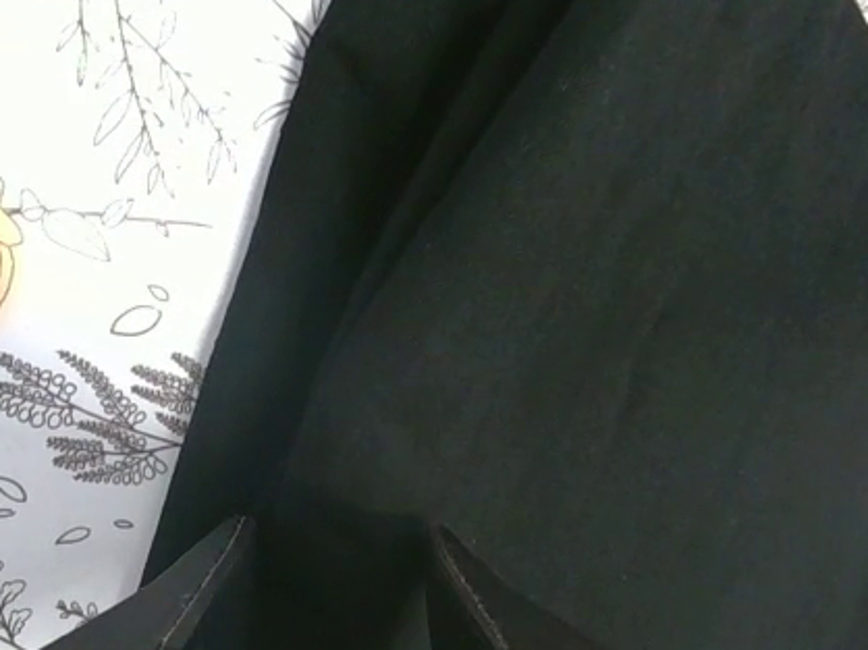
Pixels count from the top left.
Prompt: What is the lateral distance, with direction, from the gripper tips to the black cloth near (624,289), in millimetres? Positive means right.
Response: 61

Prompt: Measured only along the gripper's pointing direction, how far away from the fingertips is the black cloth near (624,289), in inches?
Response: 2.2

